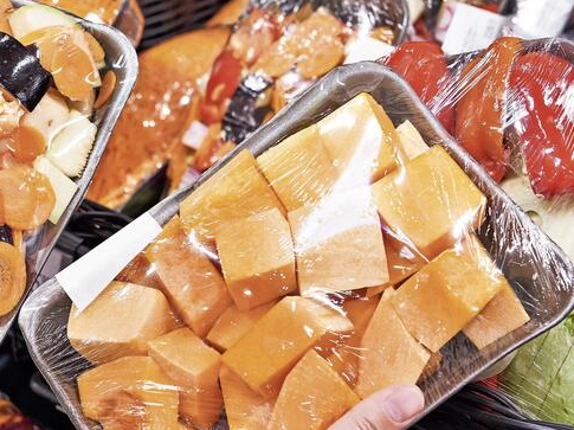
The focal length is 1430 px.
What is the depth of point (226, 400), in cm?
73.8
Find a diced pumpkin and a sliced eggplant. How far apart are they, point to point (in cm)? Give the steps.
Diced pumpkin: pixel (283, 341), depth ≈ 71.2 cm
Sliced eggplant: pixel (14, 68), depth ≈ 78.2 cm
Difference in the image plane ≈ 20.1 cm
Depth difference = 78.2 - 71.2 = 7.0 cm
Distance = sqrt(difference in the image plane^2 + depth difference^2) = sqrt(20.1^2 + 7.0^2) = 21.3 cm
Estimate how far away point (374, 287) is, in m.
0.715
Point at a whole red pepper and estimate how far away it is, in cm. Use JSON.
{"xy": [558, 128], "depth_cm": 74.9}
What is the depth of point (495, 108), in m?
0.764
